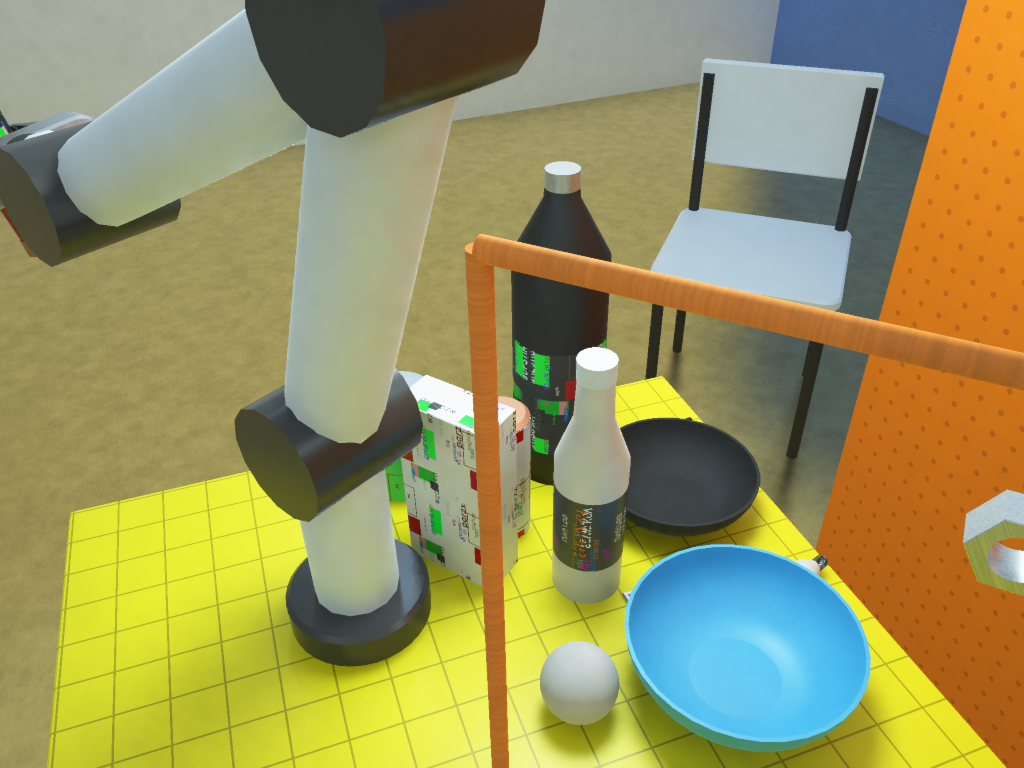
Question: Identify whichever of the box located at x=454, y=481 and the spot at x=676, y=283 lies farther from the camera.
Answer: The box located at x=454, y=481.

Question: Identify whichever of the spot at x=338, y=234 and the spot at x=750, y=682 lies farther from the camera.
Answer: The spot at x=750, y=682.

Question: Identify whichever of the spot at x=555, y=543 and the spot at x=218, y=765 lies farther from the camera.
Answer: The spot at x=555, y=543.

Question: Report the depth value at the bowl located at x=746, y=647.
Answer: 68.2 centimetres.

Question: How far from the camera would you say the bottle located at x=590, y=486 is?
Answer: 64.7 centimetres.

